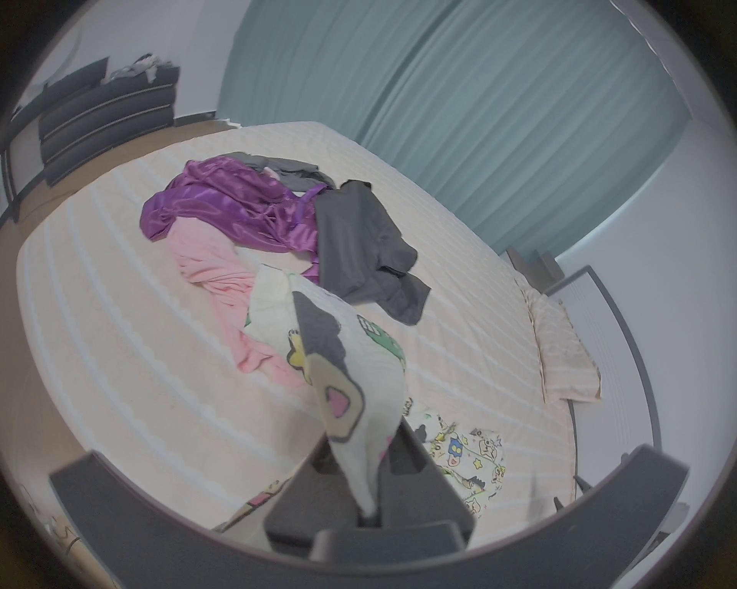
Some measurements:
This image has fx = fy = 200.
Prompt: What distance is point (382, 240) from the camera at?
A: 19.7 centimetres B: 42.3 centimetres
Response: B: 42.3 centimetres

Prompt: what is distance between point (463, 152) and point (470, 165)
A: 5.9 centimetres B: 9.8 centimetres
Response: B: 9.8 centimetres

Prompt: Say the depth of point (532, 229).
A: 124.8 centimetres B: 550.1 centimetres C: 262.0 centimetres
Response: A: 124.8 centimetres

